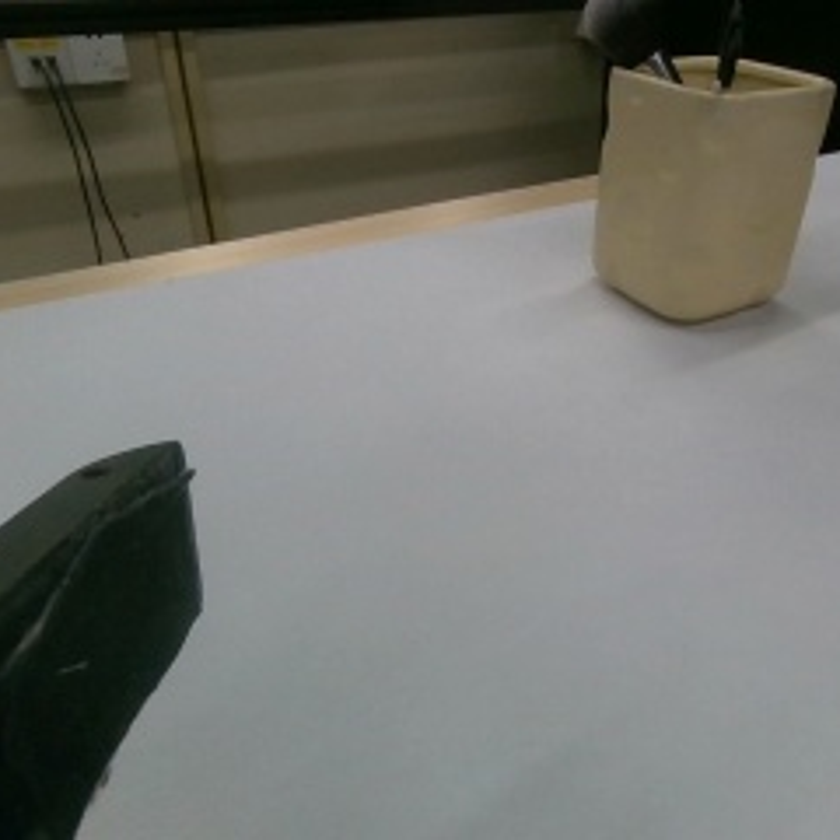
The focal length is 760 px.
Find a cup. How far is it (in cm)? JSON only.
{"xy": [708, 187], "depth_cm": 33.1}
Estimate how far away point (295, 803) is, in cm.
17.5
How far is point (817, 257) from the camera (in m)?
0.452
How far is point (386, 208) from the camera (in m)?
1.685
